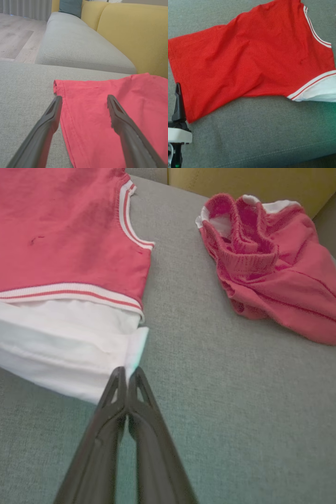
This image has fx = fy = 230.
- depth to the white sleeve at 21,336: 111 millimeters.
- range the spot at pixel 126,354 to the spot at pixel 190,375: 76 millimeters.
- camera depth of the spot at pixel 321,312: 236 millimeters.
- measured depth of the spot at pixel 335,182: 508 millimeters.
